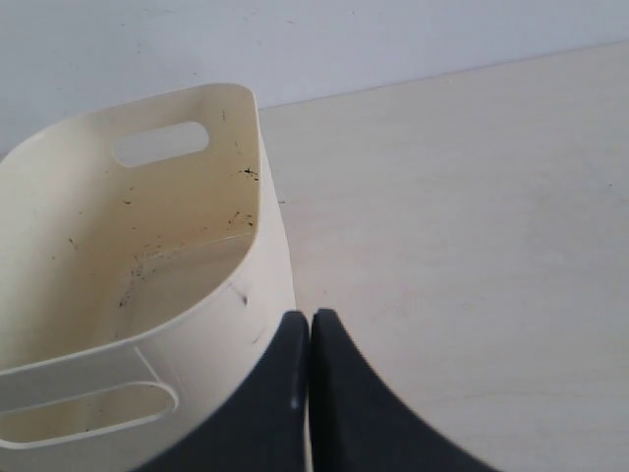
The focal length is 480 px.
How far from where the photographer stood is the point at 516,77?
1.989ft

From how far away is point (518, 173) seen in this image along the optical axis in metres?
0.449

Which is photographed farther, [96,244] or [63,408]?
[96,244]

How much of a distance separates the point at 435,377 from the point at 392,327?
47mm

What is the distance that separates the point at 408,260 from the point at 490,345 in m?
0.096

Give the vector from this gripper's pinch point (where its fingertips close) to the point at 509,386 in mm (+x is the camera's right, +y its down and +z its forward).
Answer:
(117, 70, 170)

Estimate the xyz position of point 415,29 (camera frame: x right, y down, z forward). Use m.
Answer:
(0.130, -0.237, 0.624)

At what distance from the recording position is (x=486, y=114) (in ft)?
1.795

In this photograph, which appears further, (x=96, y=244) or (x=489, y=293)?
(x=96, y=244)

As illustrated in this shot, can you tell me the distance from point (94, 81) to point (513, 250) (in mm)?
603

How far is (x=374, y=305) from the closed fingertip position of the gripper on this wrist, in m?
0.245

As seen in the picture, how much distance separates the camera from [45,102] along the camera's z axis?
0.719 m

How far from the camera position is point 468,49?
0.636m

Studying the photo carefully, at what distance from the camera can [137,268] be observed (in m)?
0.431

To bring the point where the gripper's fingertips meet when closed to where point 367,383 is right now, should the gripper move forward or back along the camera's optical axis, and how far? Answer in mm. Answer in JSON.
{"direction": "back", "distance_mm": 37}

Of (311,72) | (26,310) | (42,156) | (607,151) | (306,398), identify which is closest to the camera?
(306,398)

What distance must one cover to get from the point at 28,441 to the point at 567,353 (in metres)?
0.326

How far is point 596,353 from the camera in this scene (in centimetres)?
29.6

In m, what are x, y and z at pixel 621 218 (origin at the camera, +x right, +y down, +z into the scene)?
(0.238, 0.003, 0.377)

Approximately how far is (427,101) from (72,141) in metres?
0.407

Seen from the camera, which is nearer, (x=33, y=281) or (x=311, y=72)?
(x=33, y=281)

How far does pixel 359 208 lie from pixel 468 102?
0.228m

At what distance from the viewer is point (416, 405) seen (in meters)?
0.293

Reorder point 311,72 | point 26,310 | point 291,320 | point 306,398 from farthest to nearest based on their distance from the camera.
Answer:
point 311,72 → point 26,310 → point 291,320 → point 306,398

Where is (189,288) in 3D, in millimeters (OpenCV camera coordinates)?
(-100, 59, 391)

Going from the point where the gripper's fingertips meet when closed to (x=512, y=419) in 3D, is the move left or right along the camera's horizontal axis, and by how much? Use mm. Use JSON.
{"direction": "right", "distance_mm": 113}

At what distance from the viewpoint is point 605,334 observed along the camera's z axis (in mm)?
304
